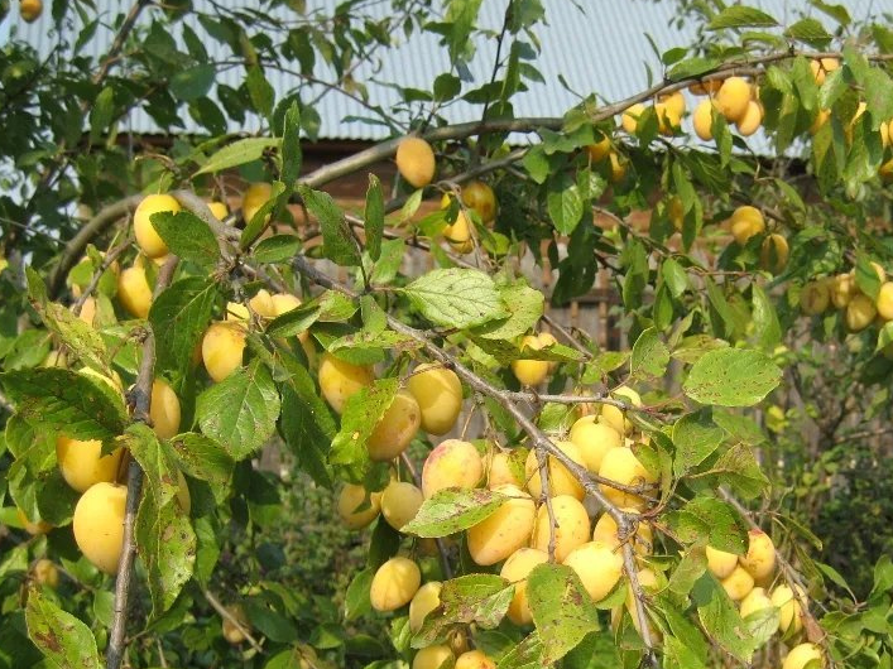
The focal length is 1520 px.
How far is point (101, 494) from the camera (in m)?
0.653
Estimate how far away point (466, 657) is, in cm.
74.8
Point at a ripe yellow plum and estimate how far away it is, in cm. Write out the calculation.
Position in the image: (101, 525)
Endpoints: (101, 482), (101, 572)
Span in pixels = 572 − 482 = 90 px
True span ≈ 3.8 cm
Depth = focal length × true span / span in pixels = 1520 × 3.8 / 90 = 64.2 cm
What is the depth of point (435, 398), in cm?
69.8
